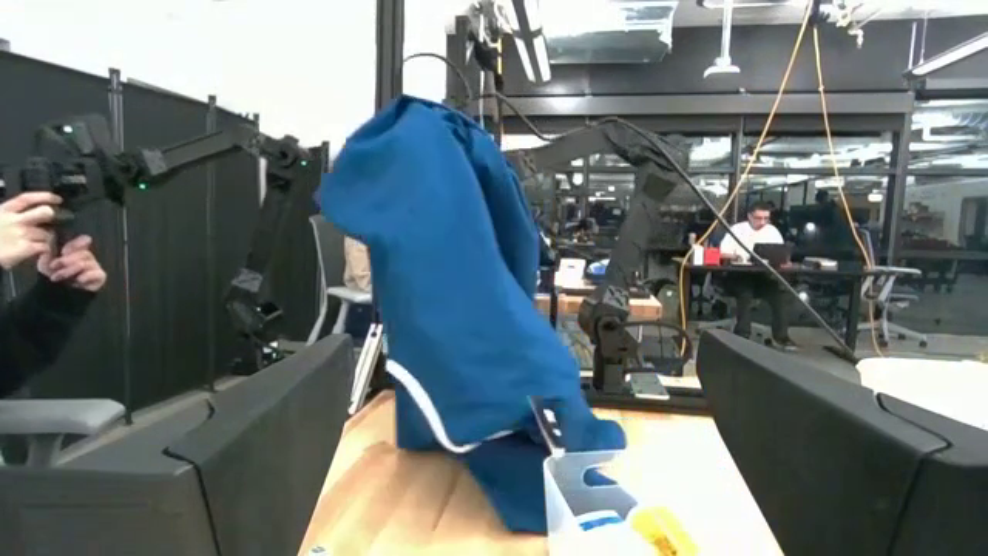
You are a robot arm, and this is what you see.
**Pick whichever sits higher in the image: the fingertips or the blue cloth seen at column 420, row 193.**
the blue cloth seen at column 420, row 193

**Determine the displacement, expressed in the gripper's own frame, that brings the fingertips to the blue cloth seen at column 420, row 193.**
7.4 cm left, then 3.2 cm down, then 35.2 cm forward

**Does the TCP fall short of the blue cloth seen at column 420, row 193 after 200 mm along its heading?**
yes

